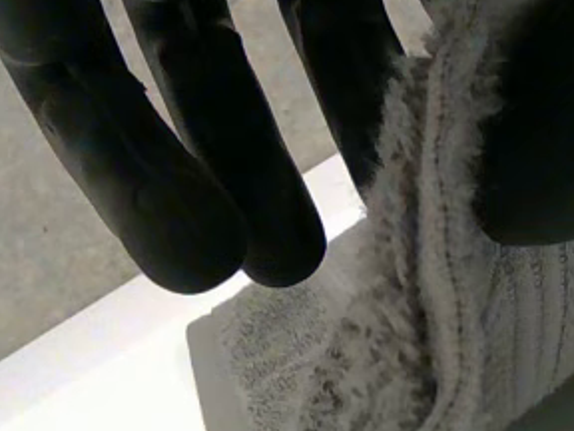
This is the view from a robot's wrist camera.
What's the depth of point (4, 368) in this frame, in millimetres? 613 millimetres.
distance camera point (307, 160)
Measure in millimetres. 663 millimetres.
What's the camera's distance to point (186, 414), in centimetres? 35.9 centimetres.
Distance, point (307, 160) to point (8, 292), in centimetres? 25.4 centimetres.
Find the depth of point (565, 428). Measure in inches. 8.2 inches.
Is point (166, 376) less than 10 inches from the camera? Nope.
